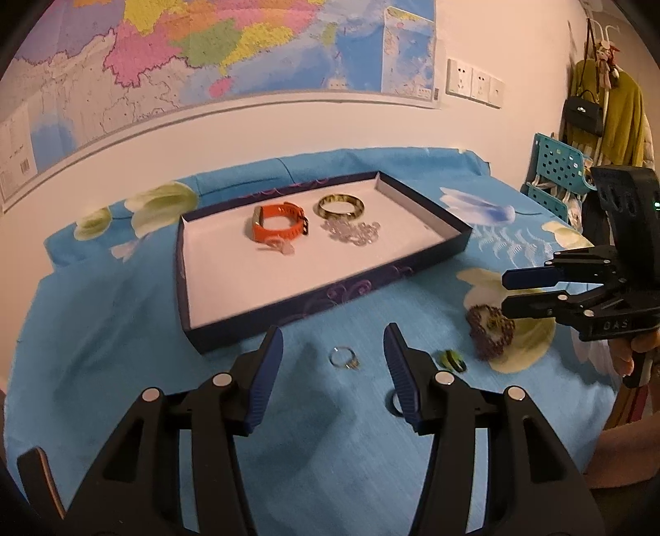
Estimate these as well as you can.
Tell me which of pixel (248, 365) and pixel (491, 371) is more distant from the lens. Tell me briefly.
Between pixel (248, 365) and pixel (491, 371), the one lying at greater depth is pixel (491, 371).
distance camera pixel (173, 122)
Tell me briefly.
The camera is separated from pixel (173, 122) by 0.273 m.
Is pixel (210, 217) more remote from the camera than pixel (519, 370)?
Yes.
Please give distance of pixel (210, 217) from pixel (347, 330). Tell me briefly.
The 3D distance between pixel (210, 217) and pixel (347, 330) comes to 0.221 m.
Tell me the distance from the viewpoint to pixel (306, 357). Tell me briefly.
Measured from the camera, pixel (306, 357) is 0.174 m away.
what is distance of pixel (347, 330) to the camera
Tell me briefly.
Pixel (347, 330) lies at roughly 0.192 m from the camera.
